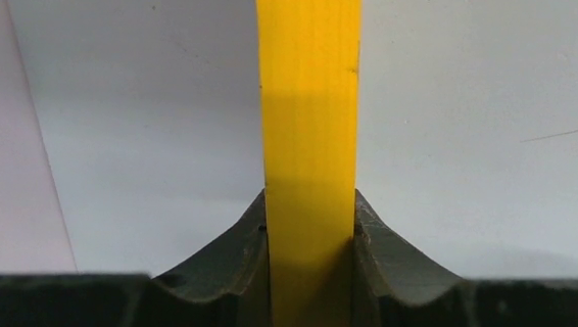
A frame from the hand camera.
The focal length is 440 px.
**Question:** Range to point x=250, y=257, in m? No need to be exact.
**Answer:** 0.09 meters

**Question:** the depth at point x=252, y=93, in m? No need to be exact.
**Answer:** 0.46 meters

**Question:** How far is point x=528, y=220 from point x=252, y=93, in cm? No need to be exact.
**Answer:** 29 centimeters

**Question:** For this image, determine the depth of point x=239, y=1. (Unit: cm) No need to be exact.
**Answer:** 42 centimeters

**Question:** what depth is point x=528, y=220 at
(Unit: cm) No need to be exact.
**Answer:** 38 centimeters

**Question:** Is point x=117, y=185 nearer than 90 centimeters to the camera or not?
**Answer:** yes

